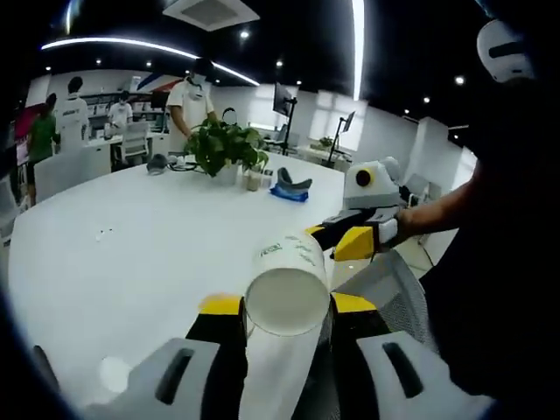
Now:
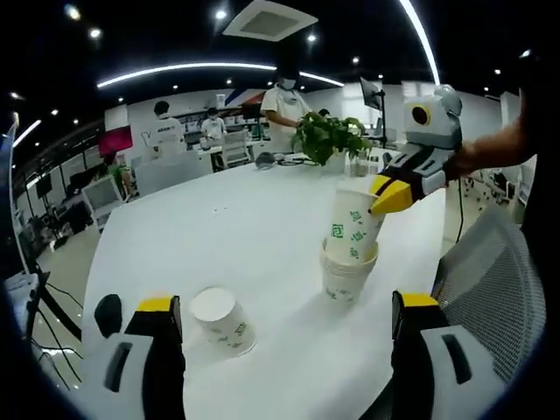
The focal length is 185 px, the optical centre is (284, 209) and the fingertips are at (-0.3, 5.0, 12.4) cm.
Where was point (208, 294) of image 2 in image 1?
[107, 362]
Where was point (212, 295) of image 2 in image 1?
[110, 363]
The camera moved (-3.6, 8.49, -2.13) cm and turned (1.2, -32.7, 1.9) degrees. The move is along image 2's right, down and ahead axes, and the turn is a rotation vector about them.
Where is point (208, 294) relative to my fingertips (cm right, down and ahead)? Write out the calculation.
Match in image 1: (107, 362)
Lens distortion: too large to triangulate
Estimated depth ≈ 18.4 cm
Right of the camera ≈ -8.7 cm
Down from the camera ≈ 9.7 cm
Offset = (right, down, depth) - fingertips = (-8.7, 9.7, 18.4) - (-0.3, 5.0, 12.4) = (-8.4, 4.7, 6.0) cm
Between the fingers? no
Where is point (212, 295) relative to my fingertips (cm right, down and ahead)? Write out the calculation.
Match in image 1: (110, 363)
Lens distortion: too large to triangulate
Estimated depth ≈ 18.3 cm
Right of the camera ≈ -8.2 cm
Down from the camera ≈ 9.7 cm
Offset = (right, down, depth) - fingertips = (-8.2, 9.7, 18.3) - (-0.3, 5.0, 12.4) = (-7.9, 4.7, 5.9) cm
Between the fingers? no
